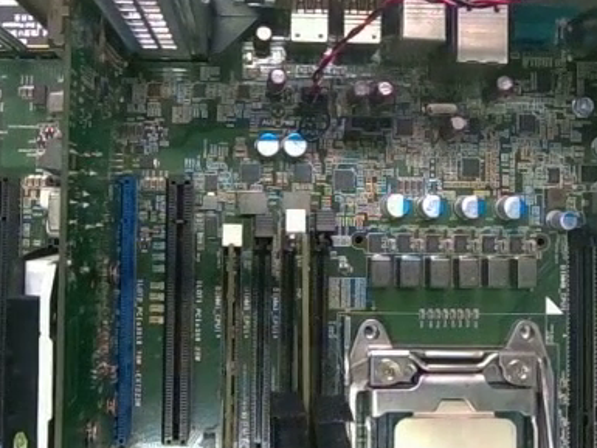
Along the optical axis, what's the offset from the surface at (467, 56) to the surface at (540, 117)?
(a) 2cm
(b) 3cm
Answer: b
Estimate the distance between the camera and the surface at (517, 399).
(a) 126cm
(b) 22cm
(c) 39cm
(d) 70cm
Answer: b
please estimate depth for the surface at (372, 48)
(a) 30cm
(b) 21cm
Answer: b
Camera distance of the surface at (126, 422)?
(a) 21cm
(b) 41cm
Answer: a
